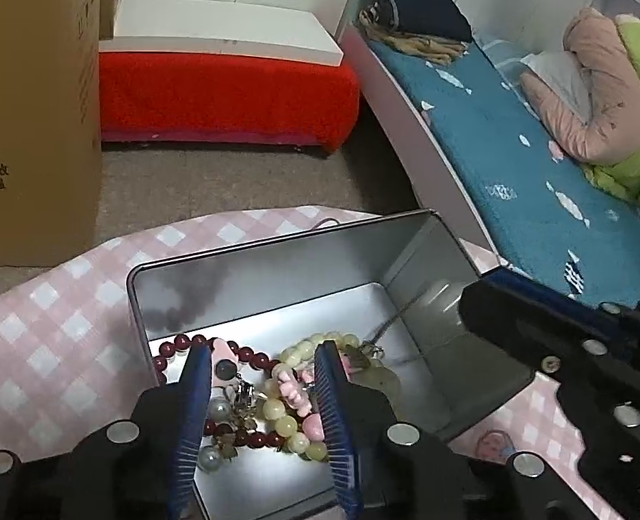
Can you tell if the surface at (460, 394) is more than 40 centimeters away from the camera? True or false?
False
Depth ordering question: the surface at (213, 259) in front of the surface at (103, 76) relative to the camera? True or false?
True
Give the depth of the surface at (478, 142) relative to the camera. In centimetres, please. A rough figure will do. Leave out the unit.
100
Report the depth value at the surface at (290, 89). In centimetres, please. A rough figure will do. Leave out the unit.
113
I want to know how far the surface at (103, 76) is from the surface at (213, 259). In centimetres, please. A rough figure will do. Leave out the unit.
101
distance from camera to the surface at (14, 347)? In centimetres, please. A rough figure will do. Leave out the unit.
16
